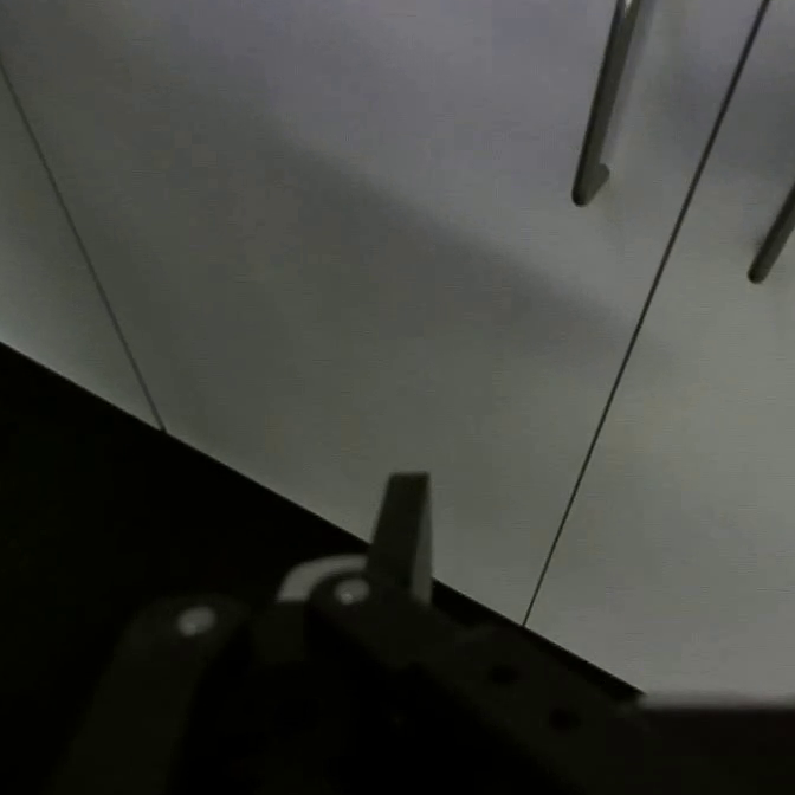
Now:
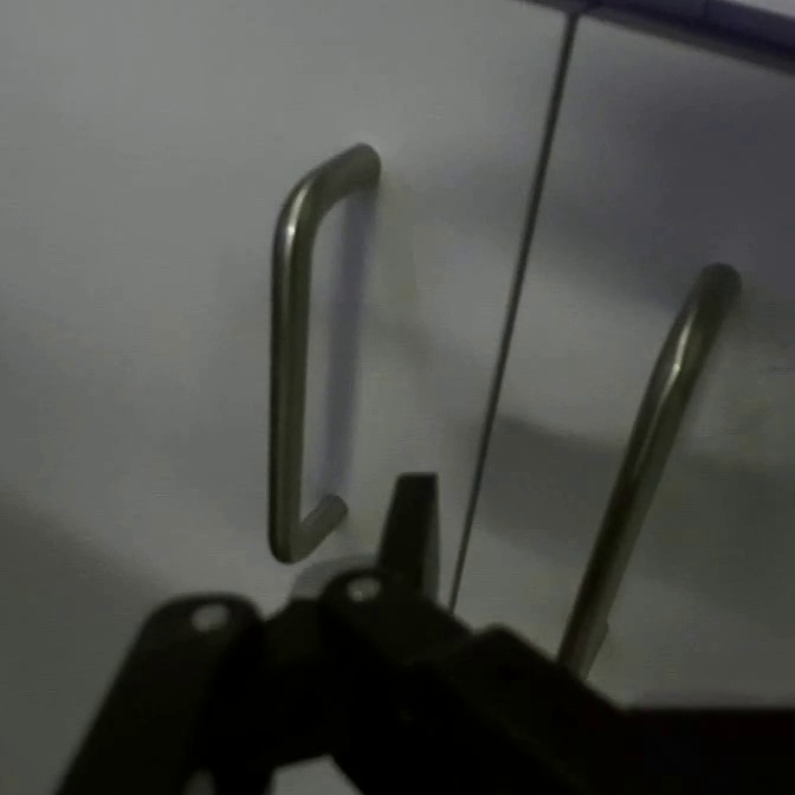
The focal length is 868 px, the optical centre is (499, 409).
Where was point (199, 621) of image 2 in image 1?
on the gripper
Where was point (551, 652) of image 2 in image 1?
[741, 272]
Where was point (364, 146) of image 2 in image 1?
out of view
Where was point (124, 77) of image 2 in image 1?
out of view
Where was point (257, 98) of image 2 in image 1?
out of view
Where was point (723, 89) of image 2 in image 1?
out of view
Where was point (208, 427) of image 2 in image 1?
[511, 122]
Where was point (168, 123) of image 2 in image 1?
out of view
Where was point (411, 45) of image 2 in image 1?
out of view
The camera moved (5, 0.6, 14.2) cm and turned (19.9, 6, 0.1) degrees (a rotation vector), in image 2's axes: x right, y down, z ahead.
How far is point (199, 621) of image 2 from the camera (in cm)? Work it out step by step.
Same point in image 1: it moves with the camera, so can't triangulate
Depth ≈ 10.6 cm
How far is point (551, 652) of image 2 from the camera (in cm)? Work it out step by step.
Same point in image 1: (741, 272)
Lens distortion: small
Corrected for the turn = (741, 272) rotated by (-19.9, -6, -0.1) degrees = (646, 576)
Shift in x = 646 − 551 = 95 px
Pixels from centre = 646 − 499 = 147 px
Depth = (focal length × move right − pixels from centre × move ahead) ÷ shift = (868 × 5 − 147 × 14.2) ÷ 95 = (4340 − 2087.4) ÷ 95 = 2252.6 ÷ 95 = 23.7 cm
